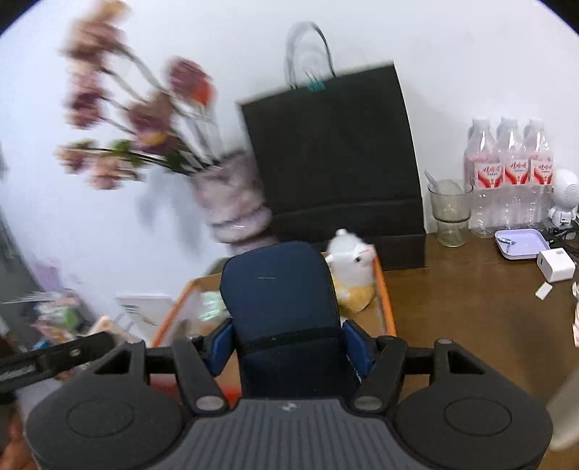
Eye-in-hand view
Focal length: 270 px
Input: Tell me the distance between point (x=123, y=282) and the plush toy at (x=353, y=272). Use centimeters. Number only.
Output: 98.0
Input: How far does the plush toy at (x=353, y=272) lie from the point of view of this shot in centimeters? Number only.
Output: 33.6
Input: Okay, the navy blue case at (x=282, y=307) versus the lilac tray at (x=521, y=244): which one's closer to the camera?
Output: navy blue case
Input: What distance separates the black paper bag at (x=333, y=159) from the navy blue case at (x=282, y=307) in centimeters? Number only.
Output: 30.0
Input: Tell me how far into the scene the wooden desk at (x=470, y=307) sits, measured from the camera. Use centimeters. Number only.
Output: 30.6
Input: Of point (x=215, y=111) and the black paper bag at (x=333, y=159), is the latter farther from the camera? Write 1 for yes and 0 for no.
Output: 0
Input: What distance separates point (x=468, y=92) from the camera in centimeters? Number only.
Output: 31.0
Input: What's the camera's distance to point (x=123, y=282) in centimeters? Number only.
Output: 94.6
